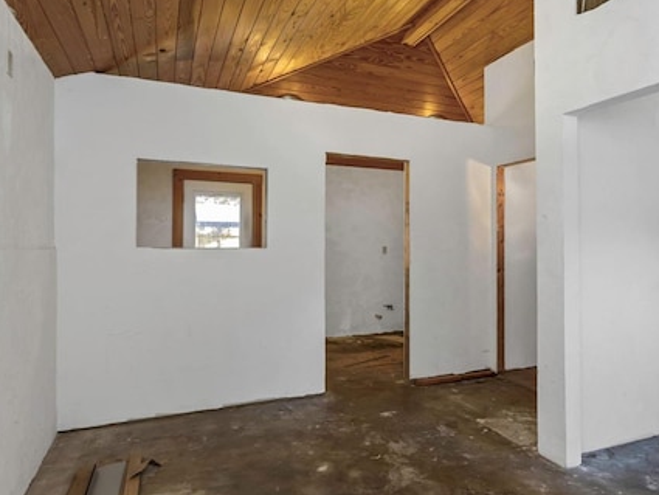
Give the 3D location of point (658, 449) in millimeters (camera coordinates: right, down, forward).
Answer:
(1955, 1199, 2680)

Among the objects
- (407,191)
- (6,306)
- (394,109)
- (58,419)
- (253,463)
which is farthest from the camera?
(394,109)

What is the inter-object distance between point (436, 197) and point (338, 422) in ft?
6.70

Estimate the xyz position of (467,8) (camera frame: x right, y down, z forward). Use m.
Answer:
(1.27, -2.20, 4.15)

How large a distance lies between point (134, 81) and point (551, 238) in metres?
2.92

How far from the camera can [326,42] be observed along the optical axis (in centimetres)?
419

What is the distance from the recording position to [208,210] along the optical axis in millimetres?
5996

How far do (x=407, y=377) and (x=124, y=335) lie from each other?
2248mm

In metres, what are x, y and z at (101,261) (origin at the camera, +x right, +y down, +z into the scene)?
(-1.49, 0.08, 3.41)

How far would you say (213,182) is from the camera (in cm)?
594

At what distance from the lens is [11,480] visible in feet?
7.85

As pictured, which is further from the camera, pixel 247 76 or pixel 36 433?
pixel 247 76

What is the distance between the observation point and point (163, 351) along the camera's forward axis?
3.54m

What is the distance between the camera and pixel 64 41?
2801mm

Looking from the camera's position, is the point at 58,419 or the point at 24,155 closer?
the point at 24,155

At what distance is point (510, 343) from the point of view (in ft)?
14.5

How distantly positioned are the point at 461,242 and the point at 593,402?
6.18 ft

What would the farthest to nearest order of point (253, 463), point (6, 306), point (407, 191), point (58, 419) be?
point (407, 191)
point (58, 419)
point (253, 463)
point (6, 306)

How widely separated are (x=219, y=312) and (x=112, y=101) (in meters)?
1.62

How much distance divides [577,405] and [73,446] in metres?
2.95

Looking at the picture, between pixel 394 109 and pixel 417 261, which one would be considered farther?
pixel 394 109

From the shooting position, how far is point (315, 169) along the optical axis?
3.85 meters

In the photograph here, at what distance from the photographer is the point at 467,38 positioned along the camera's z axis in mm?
4466
